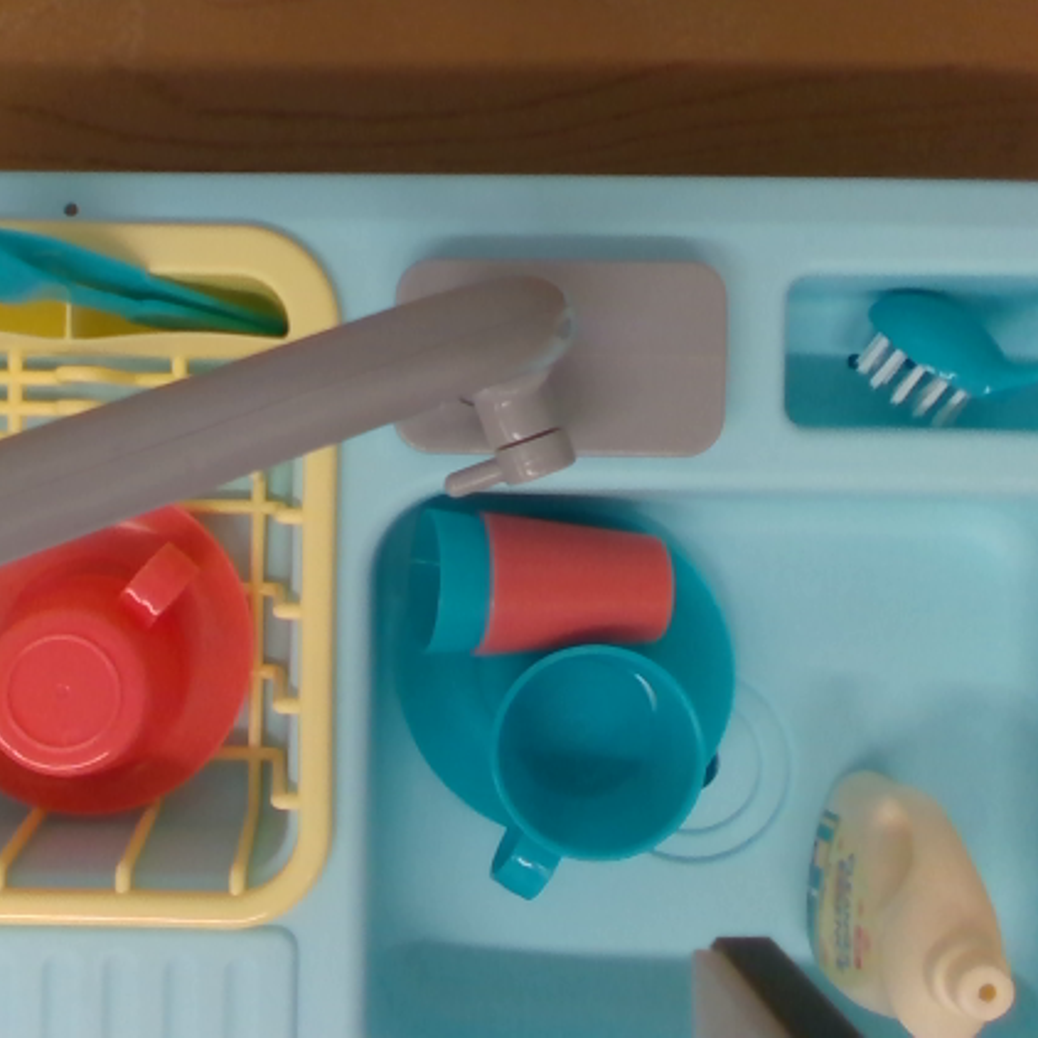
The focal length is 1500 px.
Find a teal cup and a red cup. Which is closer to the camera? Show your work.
Teal cup: pixel (598, 748), depth ≈ 44.8 cm
Red cup: pixel (84, 682), depth ≈ 39.9 cm
Compare the depths: 39.9 < 44.8
Answer: red cup
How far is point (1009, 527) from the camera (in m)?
0.440
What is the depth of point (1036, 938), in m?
0.443
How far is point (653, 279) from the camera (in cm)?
37.3
